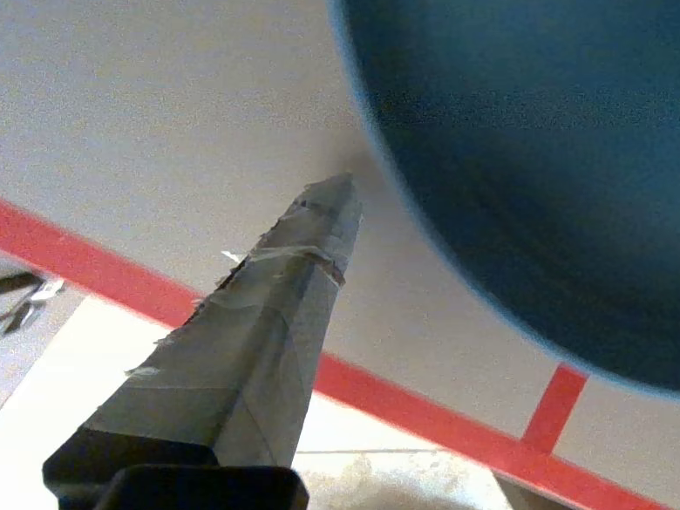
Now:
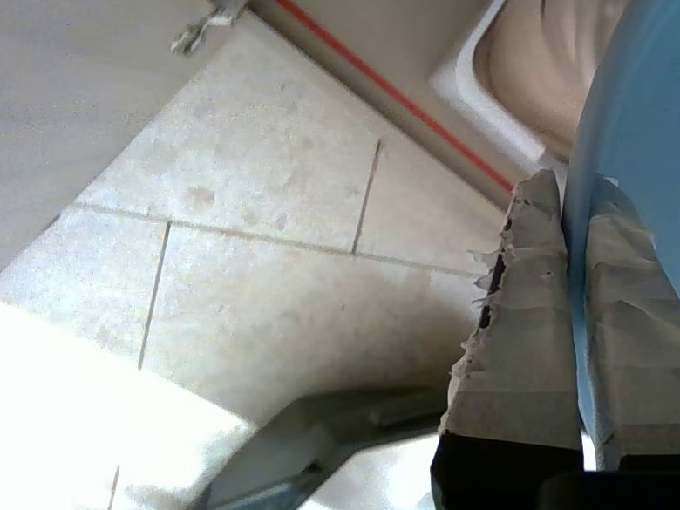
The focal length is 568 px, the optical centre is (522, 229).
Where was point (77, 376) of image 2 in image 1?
out of view
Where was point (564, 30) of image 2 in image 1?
hidden
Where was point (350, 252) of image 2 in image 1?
hidden
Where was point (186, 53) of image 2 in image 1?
[16, 330]
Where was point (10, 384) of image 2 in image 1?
out of view
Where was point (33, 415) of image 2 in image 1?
out of view
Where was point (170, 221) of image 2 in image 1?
hidden
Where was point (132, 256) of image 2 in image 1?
[35, 505]
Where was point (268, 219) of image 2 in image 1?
hidden
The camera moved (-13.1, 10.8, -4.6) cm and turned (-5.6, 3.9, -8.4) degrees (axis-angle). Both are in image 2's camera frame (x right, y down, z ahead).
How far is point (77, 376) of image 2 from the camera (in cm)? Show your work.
Same point in image 1: out of view, so can't triangulate
Depth by eye ~ 55.4 cm
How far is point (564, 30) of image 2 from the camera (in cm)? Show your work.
Same point in image 1: hidden, so can't triangulate
Depth by eye ~ 28.4 cm
